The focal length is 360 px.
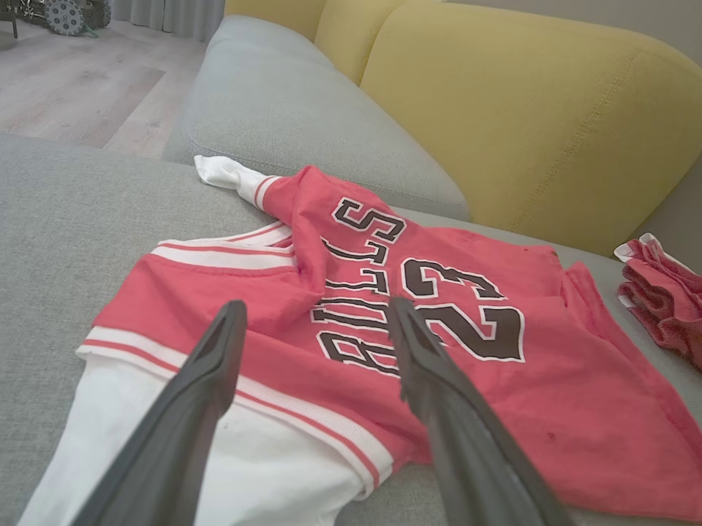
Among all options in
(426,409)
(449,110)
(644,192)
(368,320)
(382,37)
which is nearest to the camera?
(426,409)

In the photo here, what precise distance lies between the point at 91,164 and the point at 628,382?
1.563 ft

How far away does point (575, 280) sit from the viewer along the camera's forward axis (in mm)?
339

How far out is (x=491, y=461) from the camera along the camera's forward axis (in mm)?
61

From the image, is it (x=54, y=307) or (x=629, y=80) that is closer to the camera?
(x=54, y=307)

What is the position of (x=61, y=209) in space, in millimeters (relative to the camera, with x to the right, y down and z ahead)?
(-212, -40, 240)

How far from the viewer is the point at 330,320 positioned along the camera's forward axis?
23.0cm

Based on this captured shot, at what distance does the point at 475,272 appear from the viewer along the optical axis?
1.014 feet

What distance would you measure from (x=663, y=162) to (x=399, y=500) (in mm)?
768

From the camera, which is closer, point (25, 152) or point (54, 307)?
point (54, 307)

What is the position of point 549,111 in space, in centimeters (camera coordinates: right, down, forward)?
(33.7, -25.8, 64.5)

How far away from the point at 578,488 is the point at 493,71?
81.2 cm

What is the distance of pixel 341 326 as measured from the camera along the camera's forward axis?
22.9cm

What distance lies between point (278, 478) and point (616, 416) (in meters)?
0.24

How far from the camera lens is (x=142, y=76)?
172.2 cm

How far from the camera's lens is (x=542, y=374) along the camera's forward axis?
0.825ft

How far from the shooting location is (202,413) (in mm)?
69

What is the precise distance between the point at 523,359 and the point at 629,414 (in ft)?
0.26

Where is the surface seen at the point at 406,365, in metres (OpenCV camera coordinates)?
(0.013, 0.025, 0.086)

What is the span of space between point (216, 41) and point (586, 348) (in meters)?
1.60

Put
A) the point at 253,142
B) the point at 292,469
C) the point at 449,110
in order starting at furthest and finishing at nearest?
the point at 449,110, the point at 253,142, the point at 292,469

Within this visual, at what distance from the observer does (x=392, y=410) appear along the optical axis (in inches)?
6.70

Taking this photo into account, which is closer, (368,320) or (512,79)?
(368,320)
